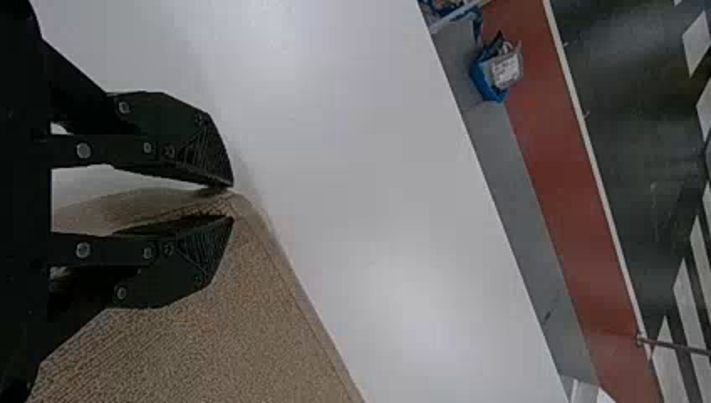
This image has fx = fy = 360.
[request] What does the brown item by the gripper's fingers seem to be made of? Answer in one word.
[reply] Fabric
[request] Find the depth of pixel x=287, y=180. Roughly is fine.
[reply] 10 inches
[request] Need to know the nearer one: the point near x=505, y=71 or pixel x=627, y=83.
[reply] the point near x=505, y=71
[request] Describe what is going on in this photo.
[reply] A black two-fingered gripper reaches in from the left, with its jaws around the edge of a brown textured cloth on a white surface. Beyond the surface is a floor with grey, red and dark areas, and a small blue container sits near the top.
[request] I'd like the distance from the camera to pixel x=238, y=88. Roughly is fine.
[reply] 9 inches
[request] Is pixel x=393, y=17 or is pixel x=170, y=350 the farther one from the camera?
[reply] pixel x=393, y=17
